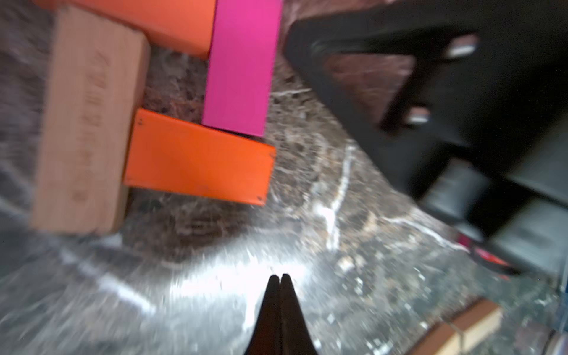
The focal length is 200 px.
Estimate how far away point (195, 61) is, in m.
0.10
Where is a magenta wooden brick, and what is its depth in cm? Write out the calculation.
Position in the image: (243, 64)
Endpoints: (209, 60), (273, 69)
Apparent size = √((273 - 209)² + (69 - 60)²) = 65 px
Real size ≈ 2.9 cm
Depth = focal length × real size / apparent size = 200 × 2.9 / 65 = 8.9 cm
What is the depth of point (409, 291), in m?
0.19
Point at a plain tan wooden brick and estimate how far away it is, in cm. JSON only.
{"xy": [83, 123], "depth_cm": 7.1}
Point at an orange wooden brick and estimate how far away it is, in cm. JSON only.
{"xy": [147, 21], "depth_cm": 7.5}
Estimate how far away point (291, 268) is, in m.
0.13
